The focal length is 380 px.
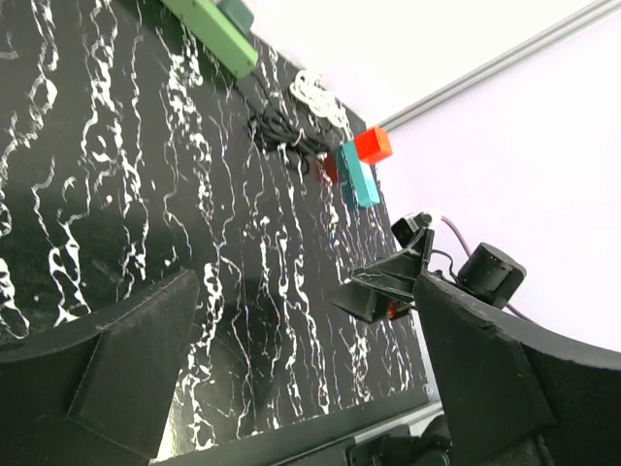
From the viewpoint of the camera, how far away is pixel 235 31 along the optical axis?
0.600m

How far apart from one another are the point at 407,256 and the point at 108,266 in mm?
330

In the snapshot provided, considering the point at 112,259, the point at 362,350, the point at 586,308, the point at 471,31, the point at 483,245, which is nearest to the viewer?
the point at 112,259

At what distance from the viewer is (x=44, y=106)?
1.225 ft

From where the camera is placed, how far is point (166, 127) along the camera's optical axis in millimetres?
490

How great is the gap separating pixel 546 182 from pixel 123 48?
2.696ft

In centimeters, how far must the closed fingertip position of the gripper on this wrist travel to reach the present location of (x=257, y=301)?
37.7

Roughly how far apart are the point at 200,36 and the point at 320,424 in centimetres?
61.6

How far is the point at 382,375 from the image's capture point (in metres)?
0.699

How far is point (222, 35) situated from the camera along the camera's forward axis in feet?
1.925

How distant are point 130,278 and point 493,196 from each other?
0.783 meters

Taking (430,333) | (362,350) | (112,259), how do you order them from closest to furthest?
(430,333) < (112,259) < (362,350)

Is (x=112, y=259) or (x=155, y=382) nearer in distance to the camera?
(x=155, y=382)

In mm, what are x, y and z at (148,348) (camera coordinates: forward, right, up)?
(106, -46, -31)

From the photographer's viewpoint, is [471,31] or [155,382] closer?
[155,382]

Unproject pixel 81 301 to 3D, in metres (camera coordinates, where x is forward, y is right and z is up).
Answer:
(0.341, -0.209, -0.059)

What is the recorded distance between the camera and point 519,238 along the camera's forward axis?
0.818m

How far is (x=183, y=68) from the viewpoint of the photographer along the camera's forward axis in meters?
0.553

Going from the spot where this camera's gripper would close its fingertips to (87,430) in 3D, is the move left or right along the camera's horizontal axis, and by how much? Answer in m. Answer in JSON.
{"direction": "left", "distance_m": 0.044}

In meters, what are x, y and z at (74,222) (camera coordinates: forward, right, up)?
(0.359, -0.227, 0.013)

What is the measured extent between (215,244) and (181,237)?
1.96 inches

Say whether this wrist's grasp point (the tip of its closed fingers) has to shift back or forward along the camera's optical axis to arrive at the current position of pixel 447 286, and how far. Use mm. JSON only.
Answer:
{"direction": "back", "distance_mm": 21}

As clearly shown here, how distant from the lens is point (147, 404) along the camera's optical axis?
0.105m

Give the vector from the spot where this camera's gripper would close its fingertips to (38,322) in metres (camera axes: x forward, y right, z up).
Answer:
(0.161, -0.225, -0.052)

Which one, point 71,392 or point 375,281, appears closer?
point 71,392

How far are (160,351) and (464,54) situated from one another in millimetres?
980

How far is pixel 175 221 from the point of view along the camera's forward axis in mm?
452
